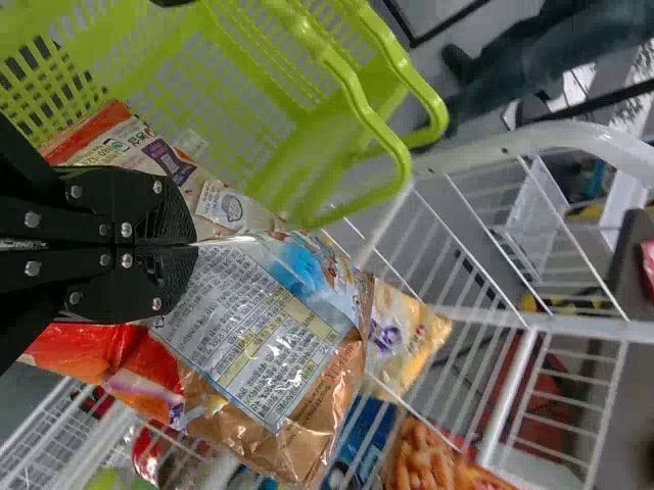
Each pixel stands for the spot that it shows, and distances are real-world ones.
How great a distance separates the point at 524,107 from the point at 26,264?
241.8cm

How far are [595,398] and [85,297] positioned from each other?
1.096 meters

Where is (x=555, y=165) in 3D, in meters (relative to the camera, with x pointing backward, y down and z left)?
(-2.292, -0.442, -1.282)

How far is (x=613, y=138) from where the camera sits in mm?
258

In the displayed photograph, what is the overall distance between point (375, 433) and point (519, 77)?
1.489m

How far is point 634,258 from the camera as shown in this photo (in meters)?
1.080

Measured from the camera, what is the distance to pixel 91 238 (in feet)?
0.369

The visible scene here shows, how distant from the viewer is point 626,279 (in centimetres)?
104.5

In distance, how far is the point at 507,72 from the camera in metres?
1.501

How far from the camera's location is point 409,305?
593 mm

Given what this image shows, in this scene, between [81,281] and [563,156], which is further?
[563,156]

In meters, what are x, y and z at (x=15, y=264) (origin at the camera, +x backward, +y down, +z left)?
(-0.088, 0.005, 0.070)

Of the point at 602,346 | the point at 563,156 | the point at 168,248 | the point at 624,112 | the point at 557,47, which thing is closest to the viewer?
the point at 168,248

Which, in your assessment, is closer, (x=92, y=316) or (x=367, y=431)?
(x=92, y=316)

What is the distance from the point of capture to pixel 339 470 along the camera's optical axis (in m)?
0.421

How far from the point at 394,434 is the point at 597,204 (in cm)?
216.7

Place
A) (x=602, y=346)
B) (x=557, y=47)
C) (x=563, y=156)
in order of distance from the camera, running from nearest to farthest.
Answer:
(x=602, y=346) → (x=557, y=47) → (x=563, y=156)

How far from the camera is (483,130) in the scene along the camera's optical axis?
196.2 cm

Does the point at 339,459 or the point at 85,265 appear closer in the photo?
the point at 85,265

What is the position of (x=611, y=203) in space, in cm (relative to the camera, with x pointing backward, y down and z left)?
(-160.9, -15.8, -112.9)

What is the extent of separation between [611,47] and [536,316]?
1.310 meters

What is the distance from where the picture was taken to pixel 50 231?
0.323ft

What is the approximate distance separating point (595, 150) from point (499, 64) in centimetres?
148.2
